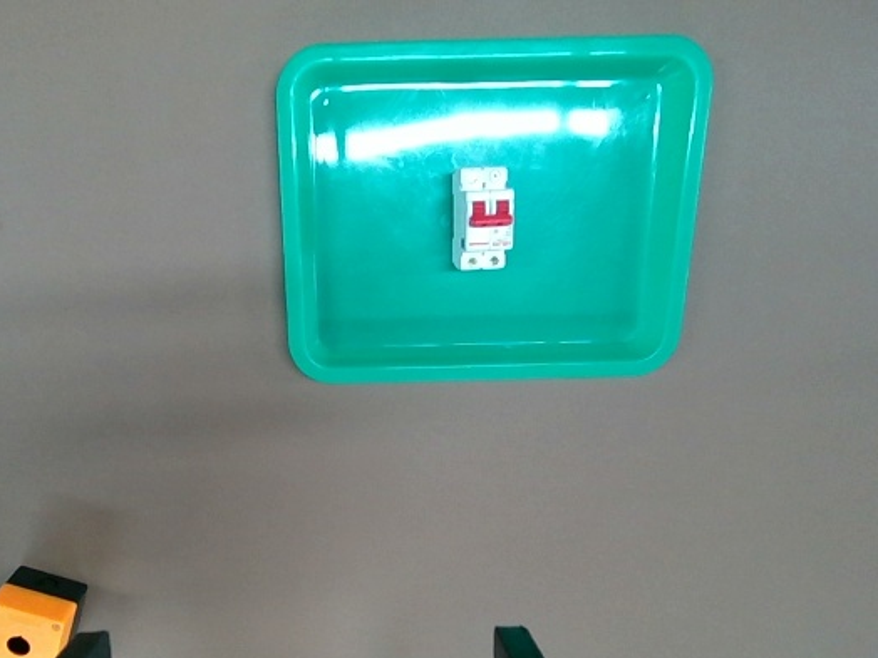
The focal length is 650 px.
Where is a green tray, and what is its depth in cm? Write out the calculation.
Position in the image: (593, 121)
Opposite edges: (282, 215), (695, 204)
Span in pixels = √((695 - 282)² + (215 - 204)²) = 413 px
Physical span ≈ 33.3 cm
Depth = focal length × physical span / span in pixels = 650 × 33.3 / 413 = 52.4 cm
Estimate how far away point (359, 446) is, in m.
0.61
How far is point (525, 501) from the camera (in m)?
0.62
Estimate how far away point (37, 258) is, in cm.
55.6
